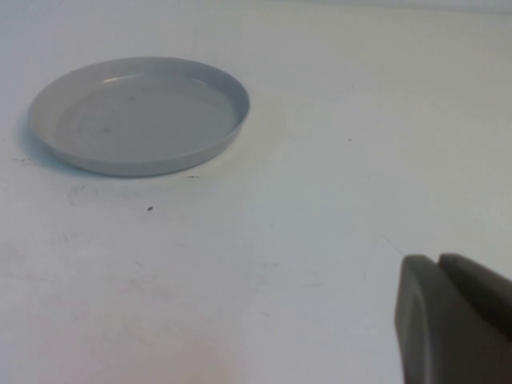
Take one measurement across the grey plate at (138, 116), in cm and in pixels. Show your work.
True size ~ 16.2 cm
Edge pixels: (29, 116), (245, 116)
Size in the image = 245 - 29 = 216 px
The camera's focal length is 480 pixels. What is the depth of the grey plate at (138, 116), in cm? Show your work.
Distance from the camera = focal length * true size / size in the image = 480 * 16.2 / 216 = 36.0 cm
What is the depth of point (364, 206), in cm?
32.4
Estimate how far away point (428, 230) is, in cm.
30.8
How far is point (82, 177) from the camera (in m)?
0.335
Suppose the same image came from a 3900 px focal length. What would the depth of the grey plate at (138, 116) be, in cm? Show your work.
Distance from the camera = focal length * true size / size in the image = 3900 * 16.2 / 216 = 292.5 cm
